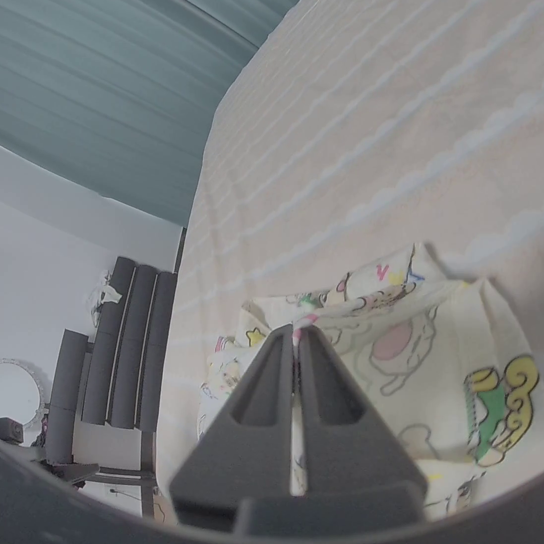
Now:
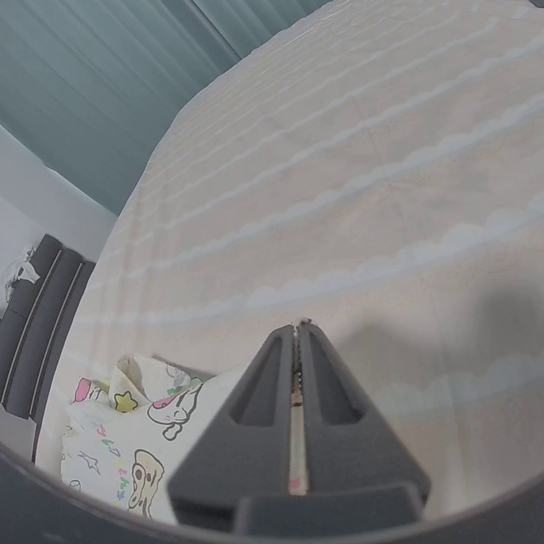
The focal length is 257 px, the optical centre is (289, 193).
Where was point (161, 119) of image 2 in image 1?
[199, 124]
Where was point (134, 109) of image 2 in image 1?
[172, 121]
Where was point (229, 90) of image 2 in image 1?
[261, 76]
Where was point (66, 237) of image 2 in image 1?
[138, 254]
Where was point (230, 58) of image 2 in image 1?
[248, 49]
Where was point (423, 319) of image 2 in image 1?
[486, 183]
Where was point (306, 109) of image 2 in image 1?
[344, 67]
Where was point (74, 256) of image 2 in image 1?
[149, 270]
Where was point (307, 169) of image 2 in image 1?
[362, 112]
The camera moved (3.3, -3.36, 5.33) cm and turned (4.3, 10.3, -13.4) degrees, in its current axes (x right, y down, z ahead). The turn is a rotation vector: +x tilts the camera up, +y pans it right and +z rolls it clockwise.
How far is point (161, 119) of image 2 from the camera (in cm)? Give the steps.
In image 1: (199, 124)
Lens distortion: too large to triangulate
Depth by eye ≈ 148.9 cm
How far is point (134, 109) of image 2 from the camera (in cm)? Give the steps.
In image 1: (172, 121)
Lens distortion: too large to triangulate
Depth by eye ≈ 141.8 cm
